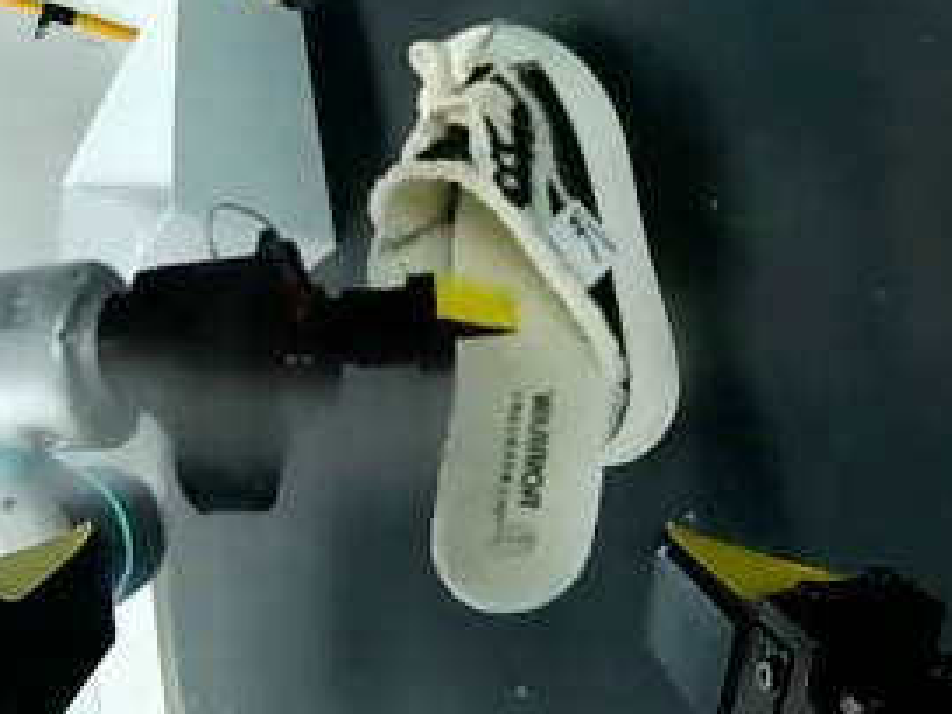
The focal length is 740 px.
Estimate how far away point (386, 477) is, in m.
0.486
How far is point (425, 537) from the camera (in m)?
0.446
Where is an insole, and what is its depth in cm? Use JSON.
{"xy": [516, 488], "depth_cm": 28.2}
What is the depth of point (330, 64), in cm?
65.4
